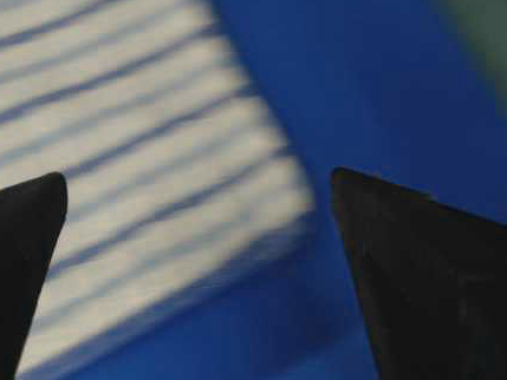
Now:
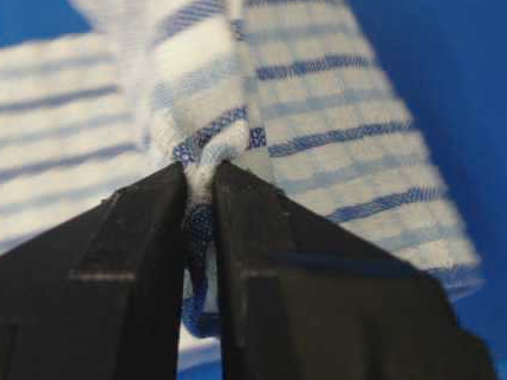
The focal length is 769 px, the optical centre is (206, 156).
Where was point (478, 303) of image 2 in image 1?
out of view
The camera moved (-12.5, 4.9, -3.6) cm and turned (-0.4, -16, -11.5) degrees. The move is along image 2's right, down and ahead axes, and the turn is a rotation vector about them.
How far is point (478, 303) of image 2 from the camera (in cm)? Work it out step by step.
Same point in image 1: out of view, so can't triangulate
Depth ≈ 26.5 cm
